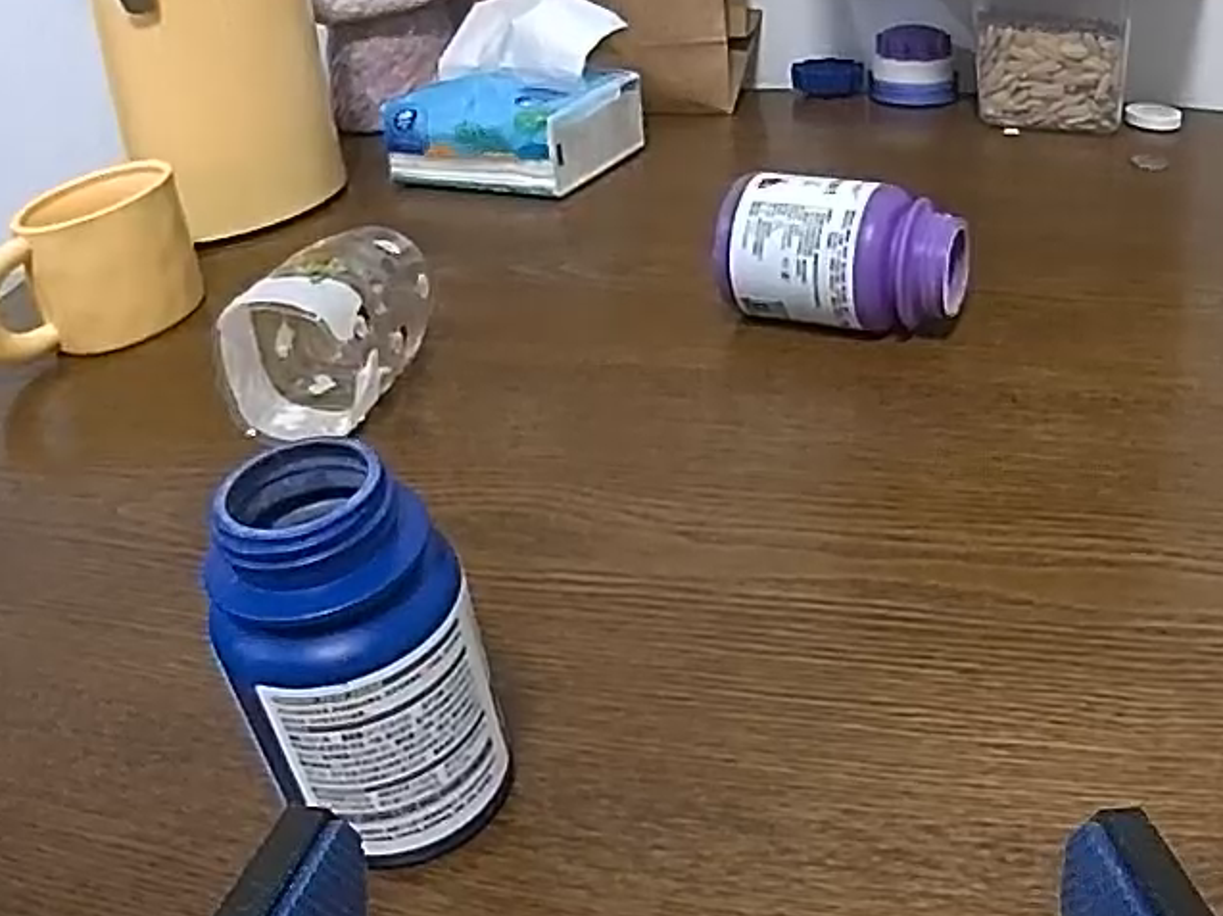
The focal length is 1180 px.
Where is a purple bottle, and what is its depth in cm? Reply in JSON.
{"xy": [839, 258], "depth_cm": 46.2}
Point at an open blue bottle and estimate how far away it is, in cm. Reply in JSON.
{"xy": [358, 653], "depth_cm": 24.4}
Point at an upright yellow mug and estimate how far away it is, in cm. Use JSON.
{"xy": [93, 264], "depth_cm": 53.1}
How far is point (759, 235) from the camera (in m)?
0.475
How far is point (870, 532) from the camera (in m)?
0.384
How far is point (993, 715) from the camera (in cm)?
31.1
